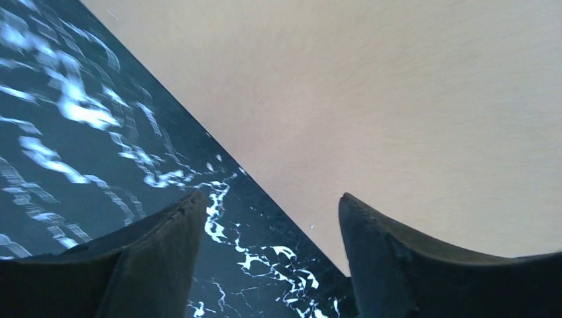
1. I'd like to know which is nearer the camera: the spot at (361, 245) or the spot at (81, 114).
The spot at (361, 245)
2. I'd like to know which is nearer the camera: the spot at (158, 207) or the spot at (314, 279).
The spot at (158, 207)
3. I'd like to know which is nearer the camera: the spot at (144, 132) or the spot at (212, 251).
The spot at (144, 132)
4. The spot at (266, 274) — depth? Spell it out.
Thirty-one centimetres
5. Kindly provide the distance between the spot at (158, 207) and the spot at (212, 251). Spell it out.
Seven centimetres
6. What's the as-the-crow-flies distance from the spot at (144, 132) to the spot at (361, 245)? Spell it out.
Twenty centimetres
